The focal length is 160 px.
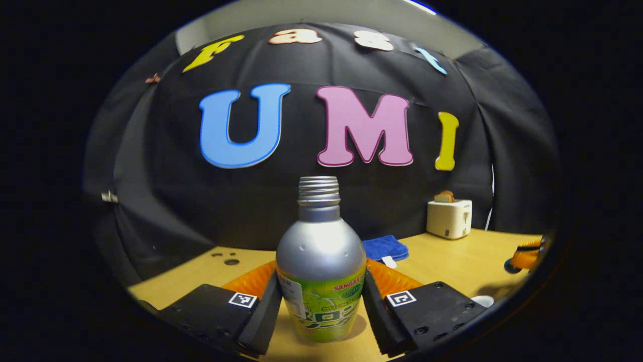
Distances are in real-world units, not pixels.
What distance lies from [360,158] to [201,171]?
1.706 ft

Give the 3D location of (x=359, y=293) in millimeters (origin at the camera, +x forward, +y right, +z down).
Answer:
(90, 29, 92)

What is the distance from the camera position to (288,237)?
0.095 metres

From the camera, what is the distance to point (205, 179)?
16.76 inches

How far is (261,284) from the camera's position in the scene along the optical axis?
3.29 inches

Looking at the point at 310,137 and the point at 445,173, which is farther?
the point at 445,173

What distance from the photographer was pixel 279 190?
0.469 m

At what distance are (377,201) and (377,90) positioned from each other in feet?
1.475

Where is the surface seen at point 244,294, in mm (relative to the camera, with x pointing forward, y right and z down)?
(65, -45, 74)

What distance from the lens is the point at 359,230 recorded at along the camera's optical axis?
0.541 m

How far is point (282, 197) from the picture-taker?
47.5 cm

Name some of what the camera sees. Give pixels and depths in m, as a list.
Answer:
- silver bottle (320,241): 0.086 m

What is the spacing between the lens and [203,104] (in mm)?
384

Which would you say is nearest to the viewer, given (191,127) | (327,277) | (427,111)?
(327,277)

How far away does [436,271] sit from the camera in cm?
27.5

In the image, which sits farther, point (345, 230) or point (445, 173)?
point (445, 173)

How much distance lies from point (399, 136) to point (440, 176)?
303mm

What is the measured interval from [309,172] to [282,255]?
1.280ft
